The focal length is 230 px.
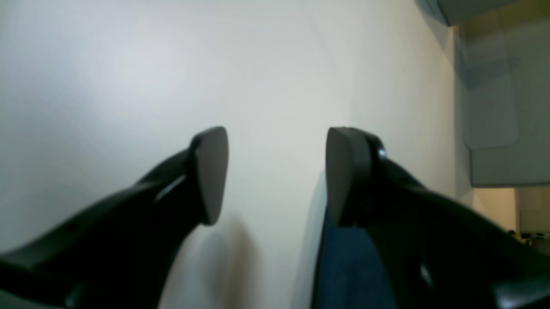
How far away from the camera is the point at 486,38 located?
0.645m

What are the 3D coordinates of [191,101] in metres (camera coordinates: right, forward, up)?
(-0.065, 0.172, 0.041)

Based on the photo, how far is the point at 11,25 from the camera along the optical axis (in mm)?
117

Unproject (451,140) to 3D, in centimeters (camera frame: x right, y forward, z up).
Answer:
(38.3, 51.8, 3.7)

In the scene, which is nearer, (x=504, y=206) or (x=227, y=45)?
(x=227, y=45)

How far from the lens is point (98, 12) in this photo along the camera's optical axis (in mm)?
142

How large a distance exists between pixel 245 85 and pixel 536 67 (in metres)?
0.741

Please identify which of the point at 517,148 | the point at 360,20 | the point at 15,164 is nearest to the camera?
the point at 15,164

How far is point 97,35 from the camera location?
5.53 inches

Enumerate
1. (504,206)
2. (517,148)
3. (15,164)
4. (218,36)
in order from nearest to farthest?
1. (15,164)
2. (218,36)
3. (517,148)
4. (504,206)

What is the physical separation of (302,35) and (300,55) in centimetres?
2.5

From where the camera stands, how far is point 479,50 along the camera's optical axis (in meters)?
0.651

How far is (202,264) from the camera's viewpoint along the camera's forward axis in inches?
6.45

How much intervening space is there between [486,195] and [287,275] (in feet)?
2.407

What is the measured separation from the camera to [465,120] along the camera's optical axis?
23.74 inches

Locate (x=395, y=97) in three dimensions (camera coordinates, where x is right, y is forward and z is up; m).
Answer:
(0.187, 0.376, 0.097)

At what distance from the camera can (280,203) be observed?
211mm

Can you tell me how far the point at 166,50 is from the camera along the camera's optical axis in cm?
16.5

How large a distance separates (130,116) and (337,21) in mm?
271

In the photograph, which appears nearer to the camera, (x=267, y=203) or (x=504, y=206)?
(x=267, y=203)

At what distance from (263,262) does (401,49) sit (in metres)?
0.423

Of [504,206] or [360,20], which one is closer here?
[360,20]

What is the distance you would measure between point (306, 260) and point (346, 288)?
4.7 centimetres
